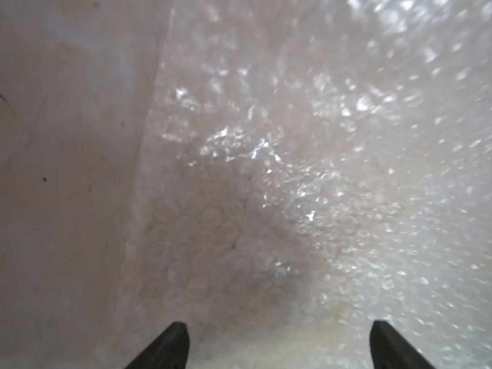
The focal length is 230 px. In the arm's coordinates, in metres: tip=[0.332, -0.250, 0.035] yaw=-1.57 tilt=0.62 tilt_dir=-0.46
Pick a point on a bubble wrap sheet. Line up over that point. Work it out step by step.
Bubble wrap sheet: pixel (372, 151)
Where the gripper would land: (263, 314)
Offset right in the image ~ 0.063 m
Offset up in the image ~ 0.081 m
Image right, in the arm's axes = (cos(yaw), sin(yaw)) = (cos(-1.57), sin(-1.57)) = (0.001, -1.000)
Image up, in the arm's axes = (-sin(yaw), cos(yaw)) = (1.000, 0.001)
Move = offset right * image right + offset up * image up = 0.063 * (0.001, -1.000) + 0.081 * (1.000, 0.001) = (0.081, -0.063) m
Goal = tip + move = (0.332, -0.250) + (0.081, -0.063) = (0.413, -0.313) m
Length of the move = sqrt(0.081**2 + (-0.063)**2) = 0.103 m
Lined up already (within 0.02 m)? 0.103 >= 0.02, so no
